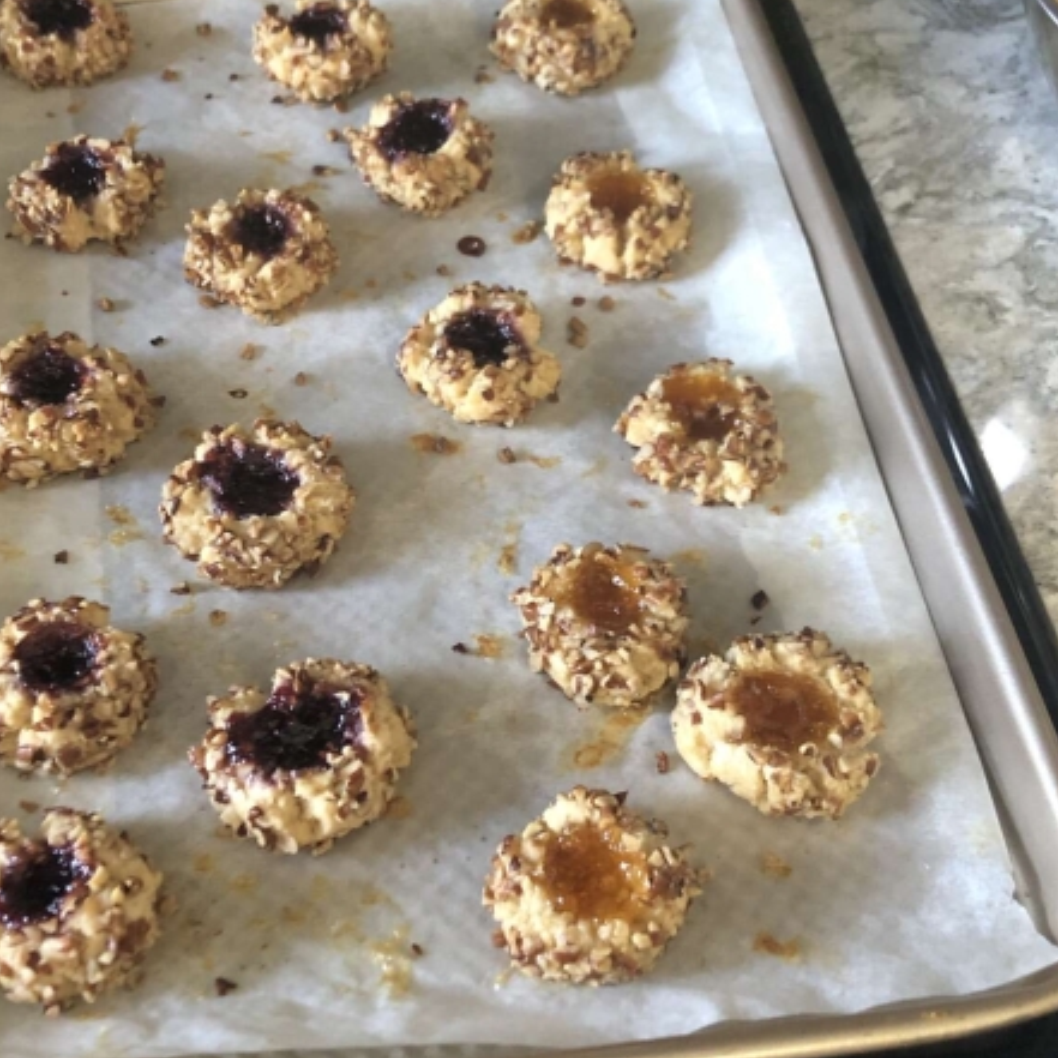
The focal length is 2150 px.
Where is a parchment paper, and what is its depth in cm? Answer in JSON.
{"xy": [413, 576], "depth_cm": 62.2}
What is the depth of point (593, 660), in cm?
59.1
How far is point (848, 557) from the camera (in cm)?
62.3
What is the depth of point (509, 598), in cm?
61.8
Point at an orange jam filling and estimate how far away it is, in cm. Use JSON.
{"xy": [783, 708], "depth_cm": 58.2}
